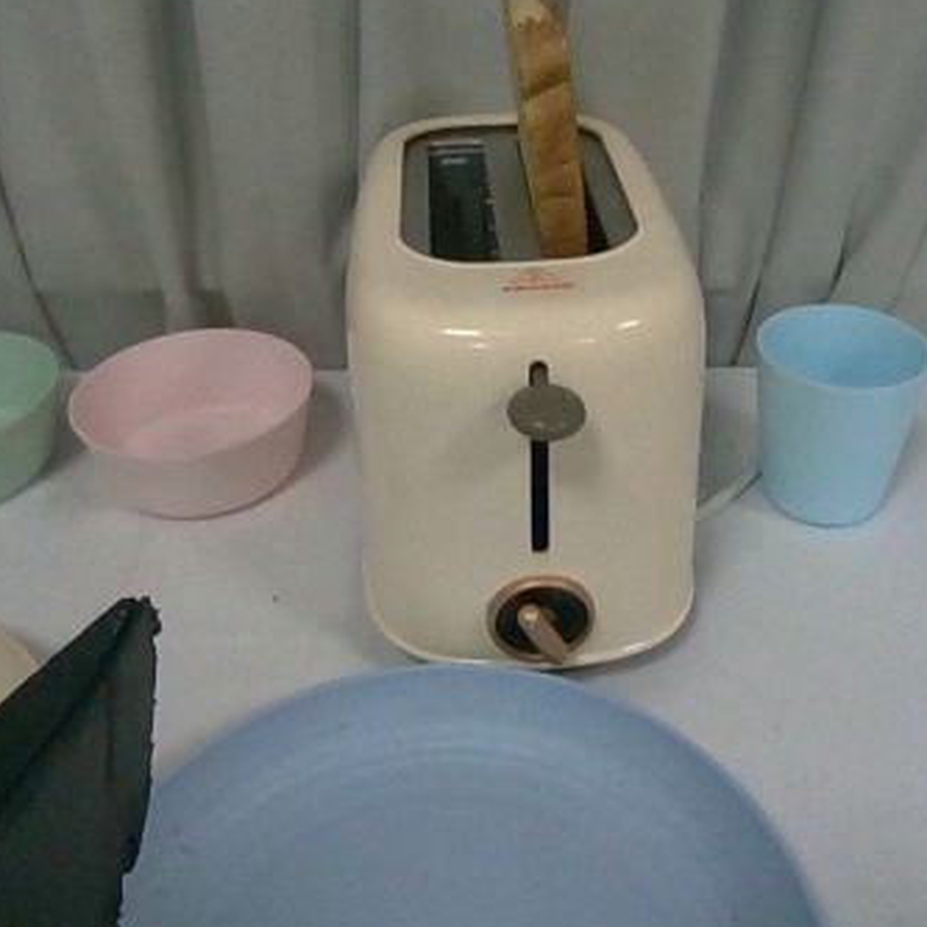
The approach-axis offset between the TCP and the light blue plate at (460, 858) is 15.3 cm.
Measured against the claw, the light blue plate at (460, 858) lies left.
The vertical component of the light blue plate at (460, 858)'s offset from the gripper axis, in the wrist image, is 25.2 cm down.
